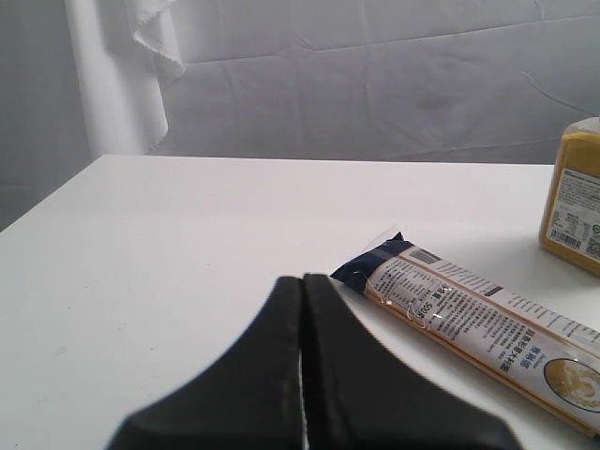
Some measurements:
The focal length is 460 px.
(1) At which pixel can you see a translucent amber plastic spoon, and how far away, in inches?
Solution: Not in frame.
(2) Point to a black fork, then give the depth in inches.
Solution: Not in view.
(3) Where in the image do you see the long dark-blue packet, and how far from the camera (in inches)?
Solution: (469, 323), 13 inches
